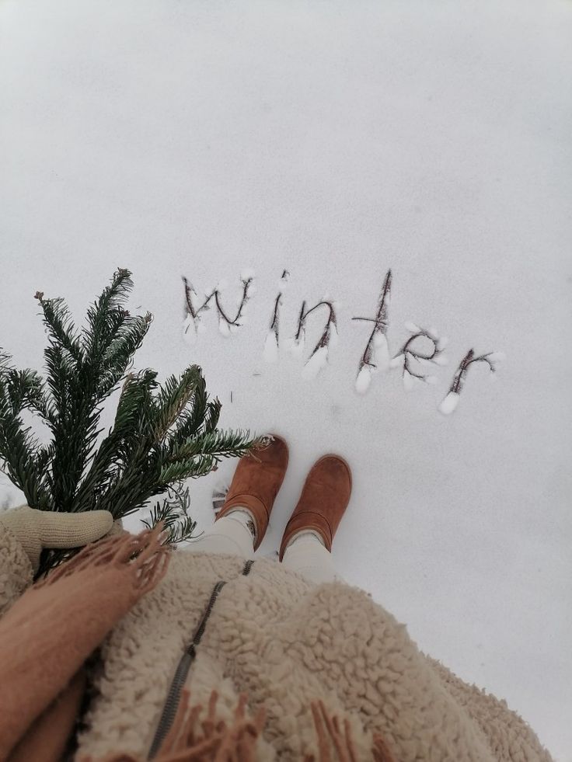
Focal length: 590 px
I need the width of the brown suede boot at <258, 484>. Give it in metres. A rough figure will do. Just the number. 0.09
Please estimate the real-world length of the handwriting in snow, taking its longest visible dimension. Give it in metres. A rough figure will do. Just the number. 0.62
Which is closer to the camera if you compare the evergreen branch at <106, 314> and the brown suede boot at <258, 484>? evergreen branch
